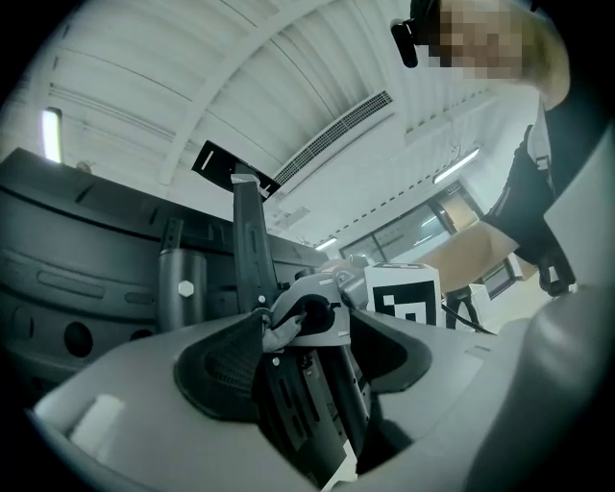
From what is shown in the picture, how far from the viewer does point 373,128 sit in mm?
1092

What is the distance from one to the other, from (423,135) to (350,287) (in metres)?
2.418

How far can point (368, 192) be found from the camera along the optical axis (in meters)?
2.531

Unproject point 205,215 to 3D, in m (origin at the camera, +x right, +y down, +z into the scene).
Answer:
(-0.262, -0.070, 0.320)

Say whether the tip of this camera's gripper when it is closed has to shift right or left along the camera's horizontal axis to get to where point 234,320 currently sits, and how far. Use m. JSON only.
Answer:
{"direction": "left", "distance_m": 0.046}

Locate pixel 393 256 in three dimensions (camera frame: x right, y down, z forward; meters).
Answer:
(2.077, 0.314, 3.227)

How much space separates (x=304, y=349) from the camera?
0.730 ft

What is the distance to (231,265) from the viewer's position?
0.943 ft

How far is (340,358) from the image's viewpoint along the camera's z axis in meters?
0.208

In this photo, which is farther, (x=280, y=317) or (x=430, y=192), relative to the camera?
(x=430, y=192)

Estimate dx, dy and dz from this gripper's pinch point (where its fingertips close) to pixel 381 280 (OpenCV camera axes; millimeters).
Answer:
(54, -22, 3)

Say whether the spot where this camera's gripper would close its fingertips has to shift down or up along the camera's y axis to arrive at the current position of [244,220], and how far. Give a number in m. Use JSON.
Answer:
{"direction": "up", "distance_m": 0.096}

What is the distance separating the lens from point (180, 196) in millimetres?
1323

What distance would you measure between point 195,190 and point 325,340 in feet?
6.315

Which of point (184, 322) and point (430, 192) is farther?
point (430, 192)

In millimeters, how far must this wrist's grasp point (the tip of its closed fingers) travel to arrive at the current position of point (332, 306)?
54

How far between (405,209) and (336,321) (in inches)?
152.07

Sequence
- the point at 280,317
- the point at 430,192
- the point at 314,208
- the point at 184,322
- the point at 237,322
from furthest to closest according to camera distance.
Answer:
1. the point at 430,192
2. the point at 314,208
3. the point at 280,317
4. the point at 184,322
5. the point at 237,322

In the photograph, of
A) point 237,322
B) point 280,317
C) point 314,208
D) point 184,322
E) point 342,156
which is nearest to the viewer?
point 237,322

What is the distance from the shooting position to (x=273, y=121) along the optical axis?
1066 millimetres

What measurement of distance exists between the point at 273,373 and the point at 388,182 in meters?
3.024

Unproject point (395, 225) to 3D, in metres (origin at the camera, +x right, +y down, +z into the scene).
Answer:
(2.214, -0.456, 3.343)

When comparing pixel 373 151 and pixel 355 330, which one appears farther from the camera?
pixel 373 151

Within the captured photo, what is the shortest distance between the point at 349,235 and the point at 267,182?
349.2 cm

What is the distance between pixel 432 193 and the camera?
9.028 feet

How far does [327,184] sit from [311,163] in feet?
1.221

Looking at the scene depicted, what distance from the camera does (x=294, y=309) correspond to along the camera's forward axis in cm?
16.4
